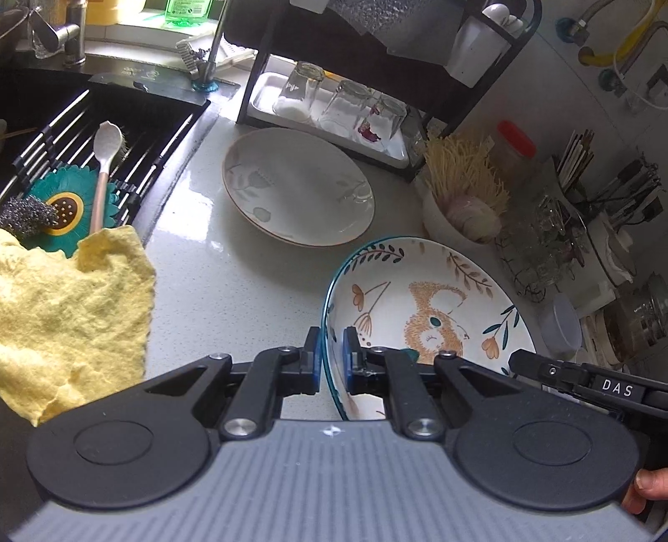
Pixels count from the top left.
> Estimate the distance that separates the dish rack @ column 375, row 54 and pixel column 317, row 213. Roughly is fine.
24 cm
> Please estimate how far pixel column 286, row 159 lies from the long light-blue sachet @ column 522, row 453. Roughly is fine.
Can't see any long light-blue sachet
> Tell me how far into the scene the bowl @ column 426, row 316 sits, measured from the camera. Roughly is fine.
22 cm
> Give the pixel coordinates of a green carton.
Green carton not visible
